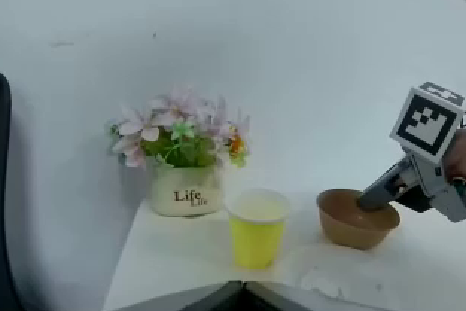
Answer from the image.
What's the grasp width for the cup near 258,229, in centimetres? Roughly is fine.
6 cm
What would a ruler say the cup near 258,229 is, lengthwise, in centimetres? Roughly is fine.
9 cm
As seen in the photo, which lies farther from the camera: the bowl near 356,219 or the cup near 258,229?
the bowl
